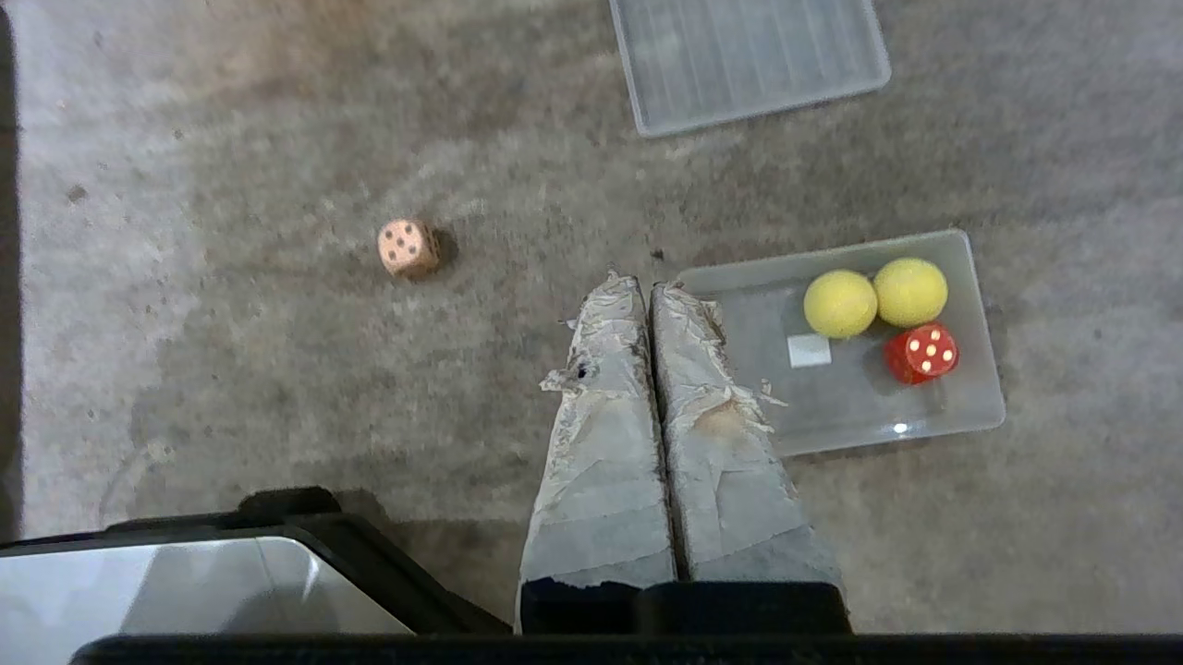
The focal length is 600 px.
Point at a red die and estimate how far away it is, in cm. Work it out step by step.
Location: (921, 354)
Opposite edges: (912, 330), (931, 379)
Apparent size = sqrt((931 - 912)^2 + (379 - 330)^2) = 53 px
True size ≈ 4.8 cm
Distance from the camera = focal length * true size / apparent size = 600 * 4.8 / 53 = 54.3 cm
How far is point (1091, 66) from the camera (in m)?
0.62
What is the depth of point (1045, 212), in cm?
60.5
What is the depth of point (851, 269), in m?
0.58
